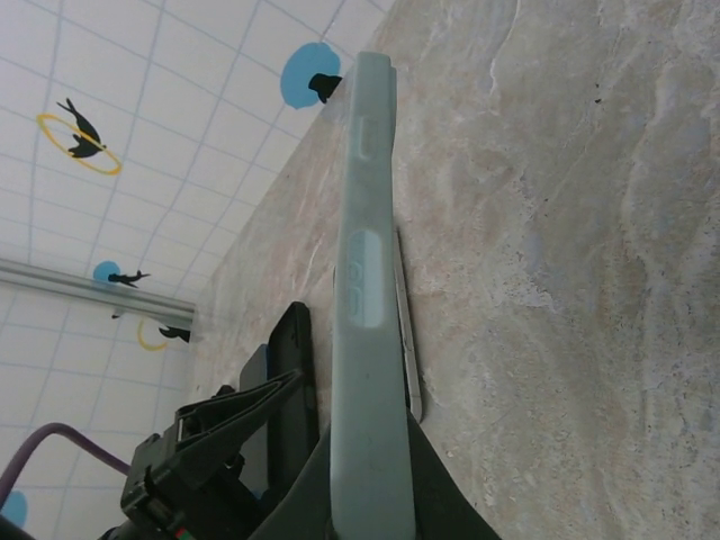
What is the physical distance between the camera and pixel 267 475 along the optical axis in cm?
35.6

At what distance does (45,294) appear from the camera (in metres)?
0.773

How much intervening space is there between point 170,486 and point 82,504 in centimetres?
61.2

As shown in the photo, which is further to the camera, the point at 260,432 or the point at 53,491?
the point at 53,491

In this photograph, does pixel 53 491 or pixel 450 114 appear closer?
pixel 450 114

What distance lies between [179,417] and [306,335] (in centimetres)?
14.4

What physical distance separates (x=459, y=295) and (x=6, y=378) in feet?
2.535

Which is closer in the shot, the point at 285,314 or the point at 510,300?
the point at 510,300

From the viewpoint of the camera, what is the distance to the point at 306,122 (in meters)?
0.565

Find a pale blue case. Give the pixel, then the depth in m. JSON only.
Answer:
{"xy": [366, 282], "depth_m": 0.079}

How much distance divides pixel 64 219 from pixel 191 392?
333 mm

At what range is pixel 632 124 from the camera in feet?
0.593

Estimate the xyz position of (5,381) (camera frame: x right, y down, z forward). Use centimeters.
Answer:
(-56.1, 17.4, 68.0)

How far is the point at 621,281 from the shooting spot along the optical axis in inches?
6.57

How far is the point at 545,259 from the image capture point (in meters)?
0.200

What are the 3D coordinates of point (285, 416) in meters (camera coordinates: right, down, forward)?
(-0.067, 0.124, 0.374)

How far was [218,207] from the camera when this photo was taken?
2.228ft

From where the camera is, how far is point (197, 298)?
0.885 m
